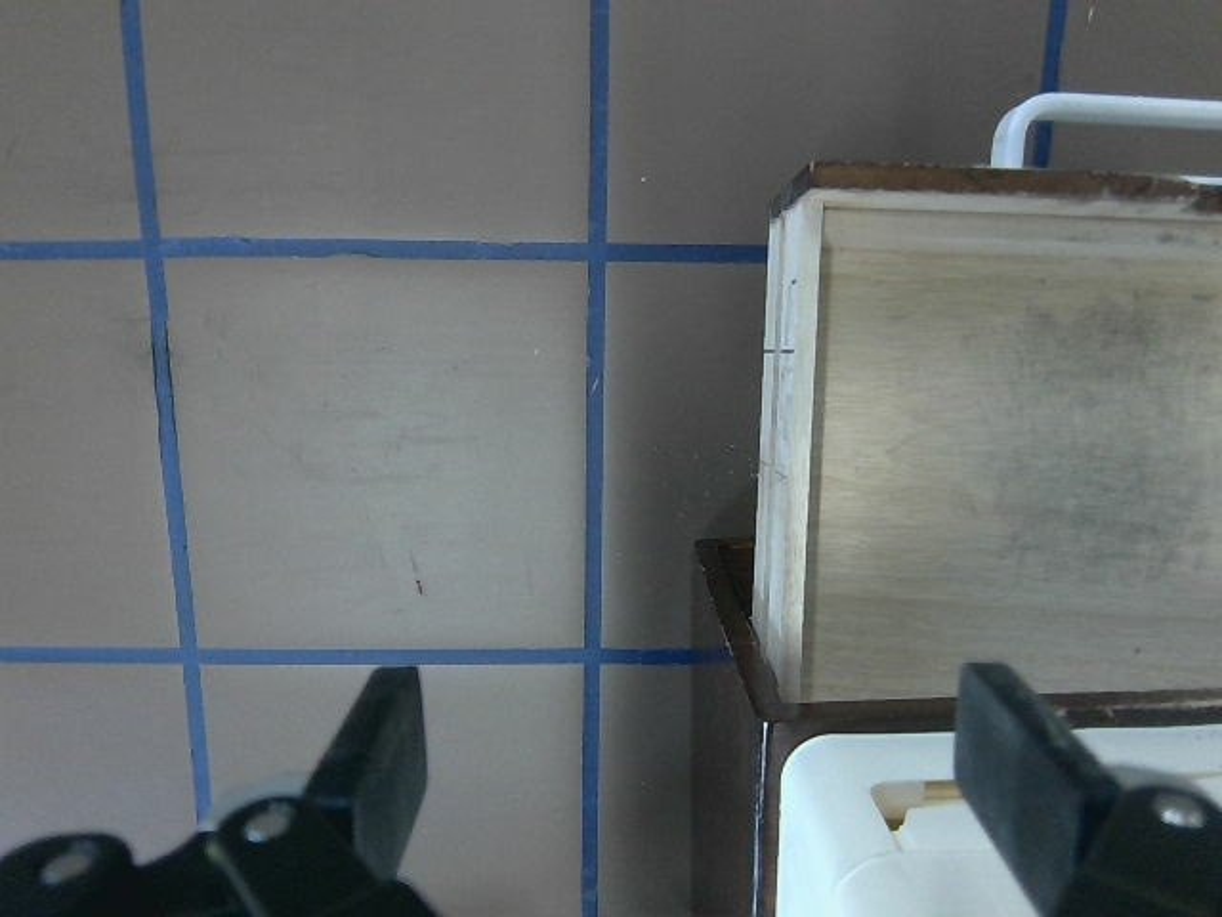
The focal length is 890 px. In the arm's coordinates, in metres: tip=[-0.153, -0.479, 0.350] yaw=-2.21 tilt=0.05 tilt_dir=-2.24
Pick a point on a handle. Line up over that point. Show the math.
Handle: pixel (1054, 106)
Going straight down, the gripper lands at: (632, 396)
Gap right in the picture: about 0.159 m
Gap up in the picture: about 0.128 m
Picture right, in the arm's axes = (cos(yaw), sin(yaw)) = (cos(-2.21), sin(-2.21)) = (-0.597, -0.803)
Picture up, in the arm's axes = (-sin(yaw), cos(yaw)) = (0.803, -0.597)
Move = gap right * picture right + gap up * picture up = 0.159 * (-0.597, -0.803) + 0.128 * (0.803, -0.597) = (0.008, -0.204) m
Goal = tip + move = (-0.153, -0.479) + (0.008, -0.204) = (-0.145, -0.683) m
Length of the move = sqrt(0.008^2 + (-0.204)^2) = 0.204 m
Lined up already (within 0.02 m)? 0.204 >= 0.02, so no
